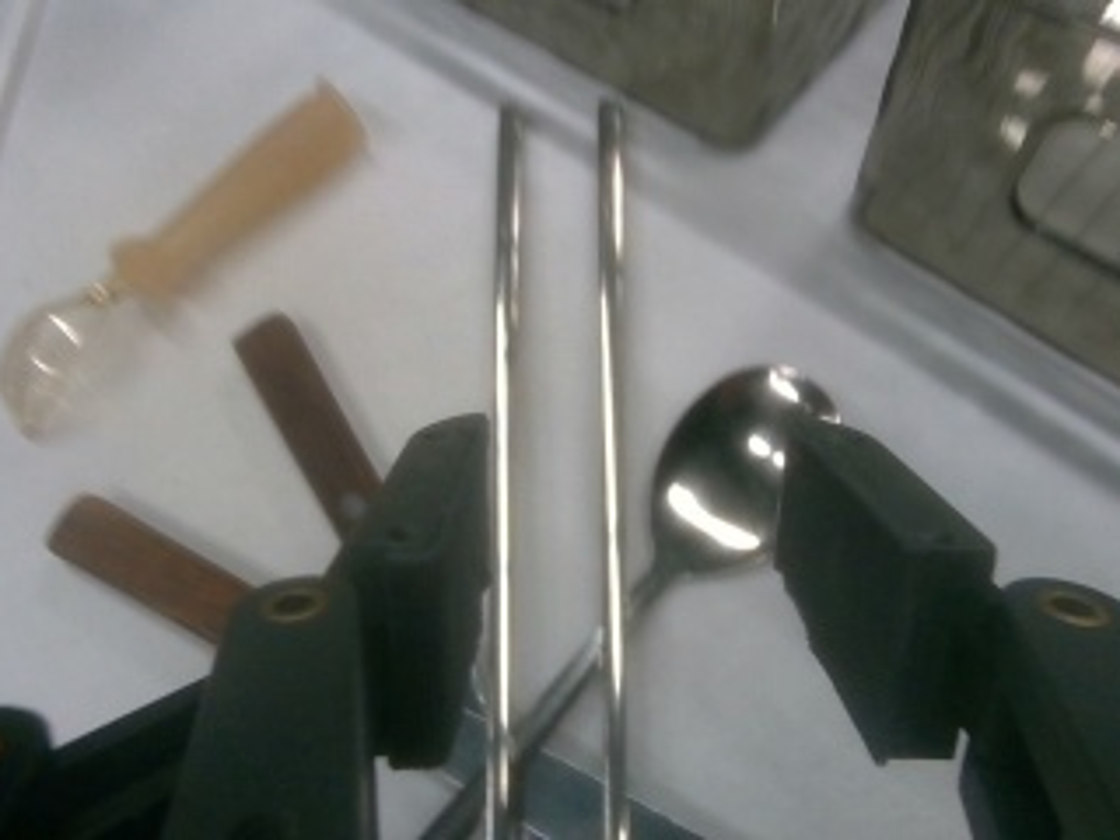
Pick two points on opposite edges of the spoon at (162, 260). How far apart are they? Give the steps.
Real size ~ 12.7 cm
Opposite edges: (4, 400), (343, 102)
Size in the image = sqrt((343 - 4)**2 + (400 - 102)**2) = 451 px
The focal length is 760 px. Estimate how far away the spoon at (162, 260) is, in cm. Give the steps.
Distance = focal length * real size / size in the image = 760 * 12.7 / 451 = 21.4 cm
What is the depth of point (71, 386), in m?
0.21
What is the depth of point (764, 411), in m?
0.17
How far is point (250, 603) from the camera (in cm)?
6.8
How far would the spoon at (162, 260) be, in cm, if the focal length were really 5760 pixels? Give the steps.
Distance = focal length * real size / size in the image = 5760 * 12.7 / 451 = 162.2 cm
